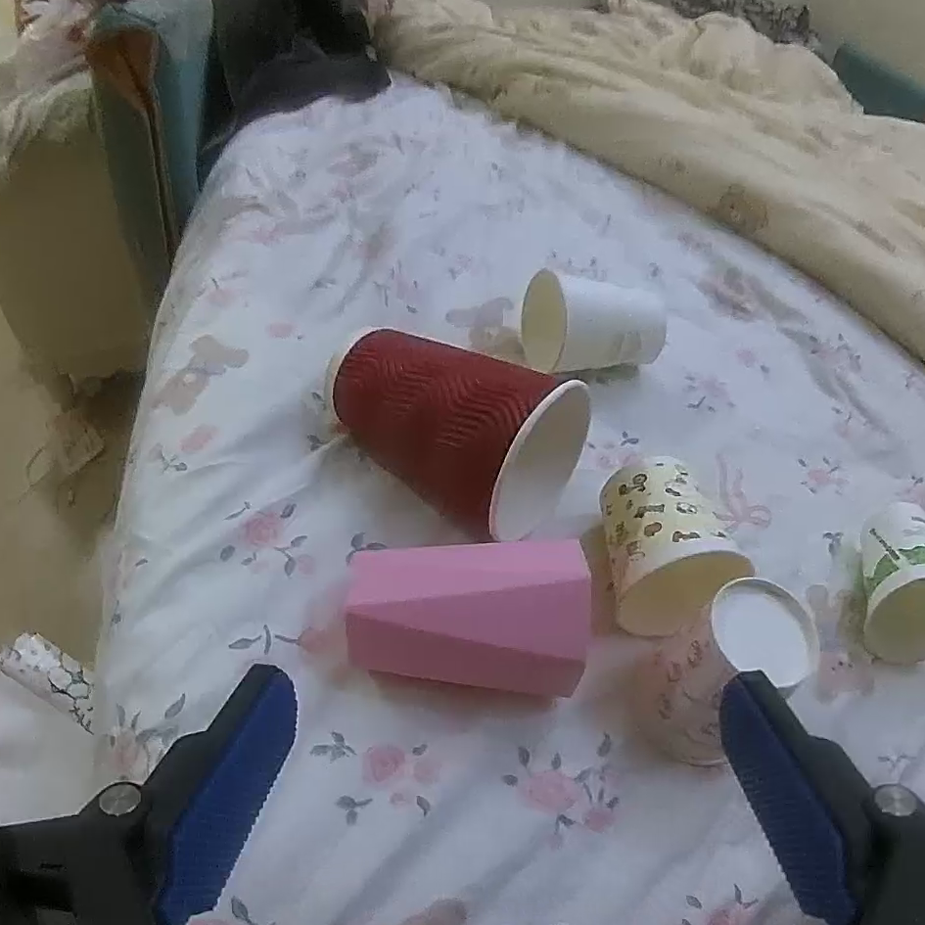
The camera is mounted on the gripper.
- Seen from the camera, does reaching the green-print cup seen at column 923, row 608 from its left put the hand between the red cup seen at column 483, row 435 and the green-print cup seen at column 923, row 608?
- Yes
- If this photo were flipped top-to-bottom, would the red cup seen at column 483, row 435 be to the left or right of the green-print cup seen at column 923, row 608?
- Left
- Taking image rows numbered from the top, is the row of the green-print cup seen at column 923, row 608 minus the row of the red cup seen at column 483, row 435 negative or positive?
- Positive
